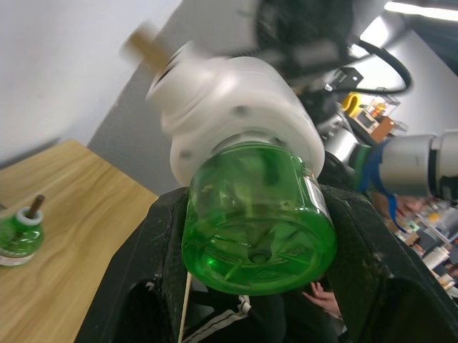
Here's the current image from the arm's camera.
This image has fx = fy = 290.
The green bottle at [260, 236] is roughly 3.7 cm across.
The camera is separated from the green bottle at [260, 236] by 7.3 cm.
